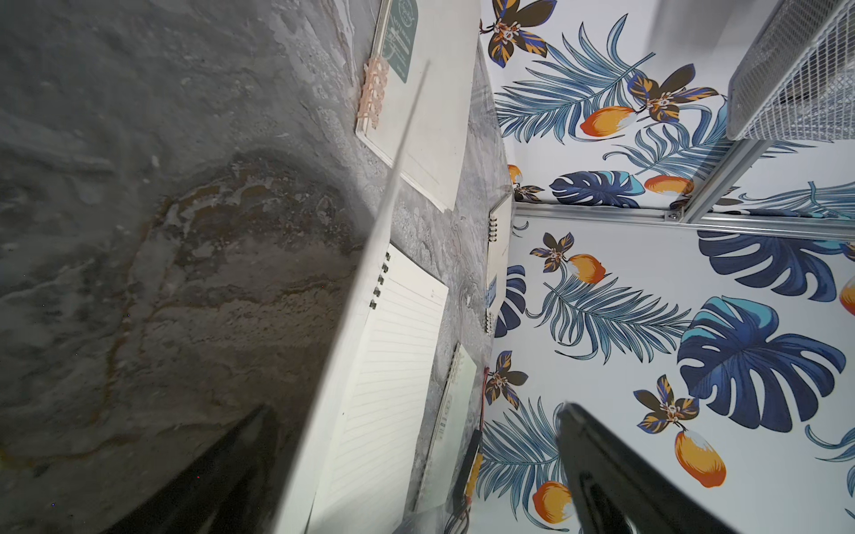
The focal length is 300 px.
Measure how far the cream card notebook cover @ <425, 32> sits above or below the gripper's centerline in the wrist view. I need it in inches. up by 5
